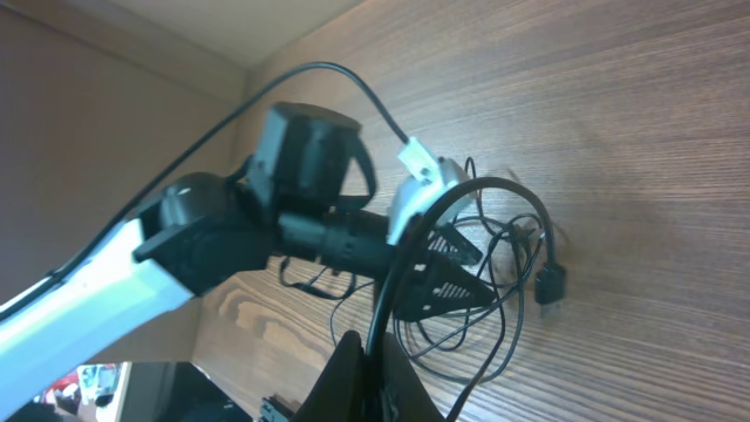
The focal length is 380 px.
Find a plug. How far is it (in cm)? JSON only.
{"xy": [553, 274], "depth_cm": 35.5}
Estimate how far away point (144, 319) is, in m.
0.265
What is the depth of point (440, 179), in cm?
27.9
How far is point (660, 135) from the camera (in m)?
0.327
